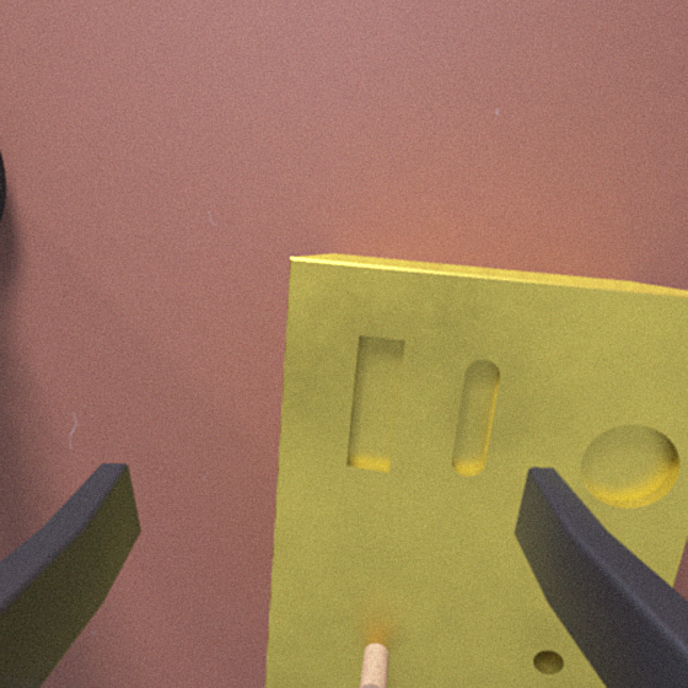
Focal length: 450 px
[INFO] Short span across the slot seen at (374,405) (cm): 1.3
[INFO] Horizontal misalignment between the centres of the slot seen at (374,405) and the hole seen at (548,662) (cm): 10.1
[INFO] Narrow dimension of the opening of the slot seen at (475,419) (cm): 1.0
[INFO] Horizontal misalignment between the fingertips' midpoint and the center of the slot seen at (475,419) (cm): 3.6
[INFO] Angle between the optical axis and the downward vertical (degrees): 15
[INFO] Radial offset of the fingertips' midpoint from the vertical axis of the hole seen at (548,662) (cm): 9.7
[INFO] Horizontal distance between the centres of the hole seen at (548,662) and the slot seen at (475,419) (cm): 8.5
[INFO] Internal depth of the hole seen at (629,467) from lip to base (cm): 0.4
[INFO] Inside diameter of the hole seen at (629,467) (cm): 2.6
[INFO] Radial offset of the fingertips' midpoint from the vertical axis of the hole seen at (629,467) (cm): 7.9
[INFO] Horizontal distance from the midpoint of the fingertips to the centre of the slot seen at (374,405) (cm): 1.1
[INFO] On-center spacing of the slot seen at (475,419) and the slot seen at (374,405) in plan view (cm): 2.9
